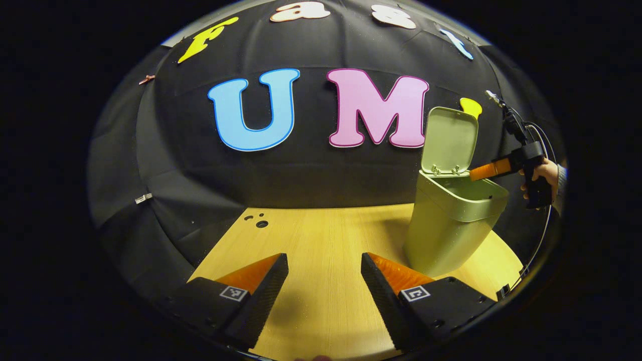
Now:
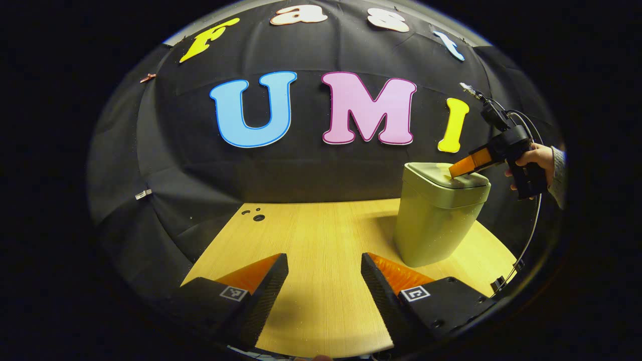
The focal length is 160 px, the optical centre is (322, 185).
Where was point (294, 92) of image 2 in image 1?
[297, 91]
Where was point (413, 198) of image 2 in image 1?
[426, 204]
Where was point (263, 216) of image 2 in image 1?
[266, 222]
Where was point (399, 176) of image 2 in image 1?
[411, 181]
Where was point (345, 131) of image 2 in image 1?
[354, 132]
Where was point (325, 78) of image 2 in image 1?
[330, 75]
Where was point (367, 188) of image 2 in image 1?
[376, 193]
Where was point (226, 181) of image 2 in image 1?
[228, 186]
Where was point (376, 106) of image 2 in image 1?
[387, 105]
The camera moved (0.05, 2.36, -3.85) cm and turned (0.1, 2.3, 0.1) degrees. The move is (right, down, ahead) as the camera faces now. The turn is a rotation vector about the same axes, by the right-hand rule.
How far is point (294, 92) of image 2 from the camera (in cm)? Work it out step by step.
Match in image 1: (297, 91)
Lens distortion: too large to triangulate
Depth by eye ≈ 45.3 cm
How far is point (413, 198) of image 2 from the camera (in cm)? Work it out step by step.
Match in image 1: (426, 204)
Lens distortion: too large to triangulate
Depth by eye ≈ 35.2 cm
